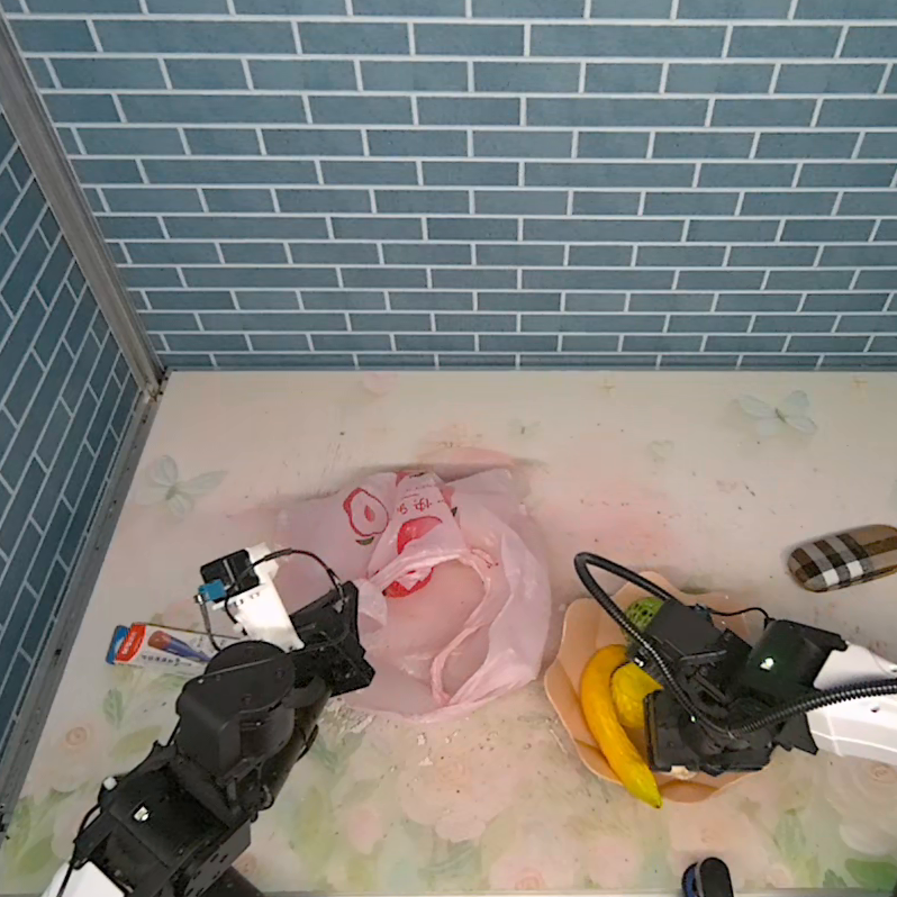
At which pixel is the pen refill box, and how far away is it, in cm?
(126, 642), 94.1 cm
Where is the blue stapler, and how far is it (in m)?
(709, 881), 0.764 m
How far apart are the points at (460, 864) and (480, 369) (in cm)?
70.7
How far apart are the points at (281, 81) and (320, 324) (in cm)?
36.5
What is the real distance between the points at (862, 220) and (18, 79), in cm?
101.4
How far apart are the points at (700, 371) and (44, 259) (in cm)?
89.9
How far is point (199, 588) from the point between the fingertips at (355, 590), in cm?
15.9
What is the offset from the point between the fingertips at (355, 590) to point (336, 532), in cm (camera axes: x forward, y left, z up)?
17.6, 5.5, 3.4
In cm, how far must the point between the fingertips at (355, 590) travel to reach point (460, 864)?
30.2
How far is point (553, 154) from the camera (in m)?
0.999
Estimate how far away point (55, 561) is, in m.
1.027
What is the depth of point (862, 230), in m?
1.088
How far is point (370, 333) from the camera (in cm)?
122.0
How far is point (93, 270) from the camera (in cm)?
110.4
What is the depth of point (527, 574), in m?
0.872
